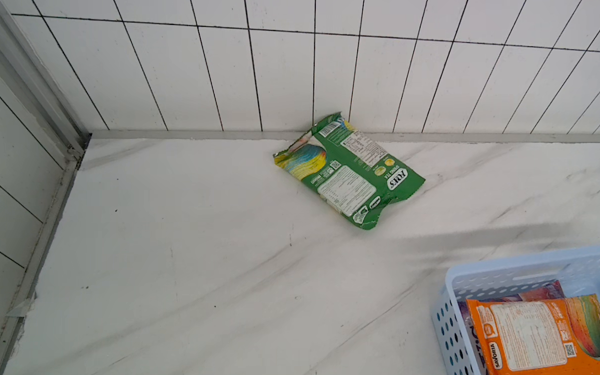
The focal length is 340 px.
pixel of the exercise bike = Not found
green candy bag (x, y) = (x=347, y=169)
